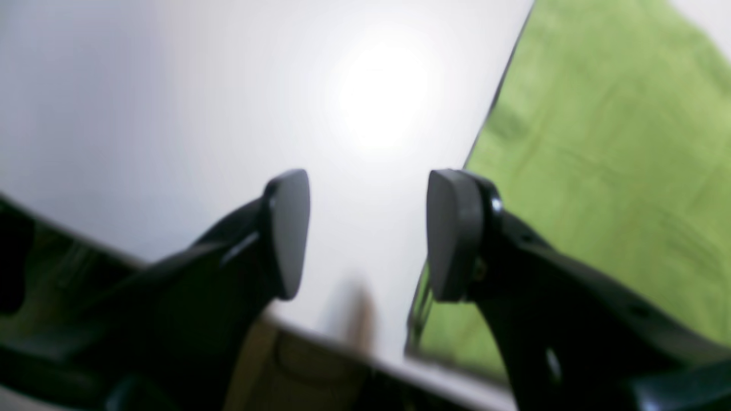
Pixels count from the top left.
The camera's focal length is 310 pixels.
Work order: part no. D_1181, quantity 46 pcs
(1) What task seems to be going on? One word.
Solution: folding
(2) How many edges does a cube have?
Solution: 12 edges
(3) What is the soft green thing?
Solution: a piece of fabric
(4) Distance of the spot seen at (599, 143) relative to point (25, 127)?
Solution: 358 mm.
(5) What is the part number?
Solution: D_1181
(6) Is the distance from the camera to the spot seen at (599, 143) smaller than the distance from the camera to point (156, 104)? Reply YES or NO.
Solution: NO.
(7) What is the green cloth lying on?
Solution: a white tabletop
